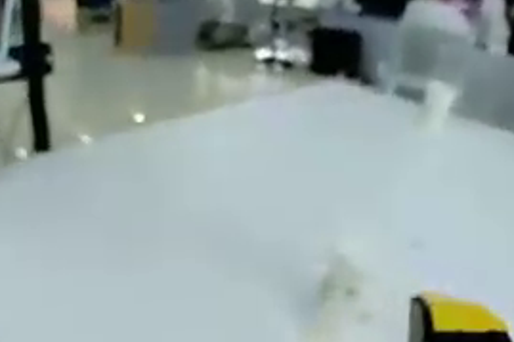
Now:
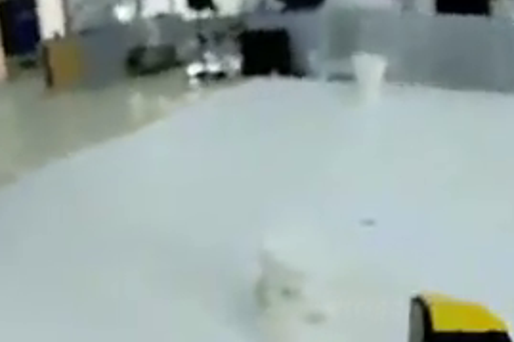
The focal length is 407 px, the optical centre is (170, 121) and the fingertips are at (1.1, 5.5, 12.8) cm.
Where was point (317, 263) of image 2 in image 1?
[372, 273]
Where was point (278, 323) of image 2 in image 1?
[327, 325]
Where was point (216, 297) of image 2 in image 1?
[274, 289]
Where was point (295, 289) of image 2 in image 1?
[353, 294]
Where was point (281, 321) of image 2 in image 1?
[332, 322]
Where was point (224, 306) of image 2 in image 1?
[274, 302]
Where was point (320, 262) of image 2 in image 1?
[374, 272]
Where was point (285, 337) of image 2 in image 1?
[329, 337]
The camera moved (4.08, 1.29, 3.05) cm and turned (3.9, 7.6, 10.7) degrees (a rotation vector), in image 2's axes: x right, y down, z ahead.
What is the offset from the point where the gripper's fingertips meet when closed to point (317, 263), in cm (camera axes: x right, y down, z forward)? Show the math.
In image 1: (372, 273)
Lens distortion: too large to triangulate
Depth ≈ 23.2 cm
Right of the camera ≈ 9.2 cm
Down from the camera ≈ 8.9 cm
From the fingertips = (right, down, depth) - fingertips = (9.2, 8.9, 23.2) - (1.1, 5.5, 12.8) = (8.1, 3.4, 10.4) cm
Between the fingers? no
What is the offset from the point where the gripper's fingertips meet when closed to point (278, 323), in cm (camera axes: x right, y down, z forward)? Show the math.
In image 1: (327, 325)
Lens distortion: too large to triangulate
Depth ≈ 24.1 cm
Right of the camera ≈ 7.2 cm
Down from the camera ≈ 13.6 cm
From the fingertips = (right, down, depth) - fingertips = (7.2, 13.6, 24.1) - (1.1, 5.5, 12.8) = (6.1, 8.1, 11.3) cm
Between the fingers? no
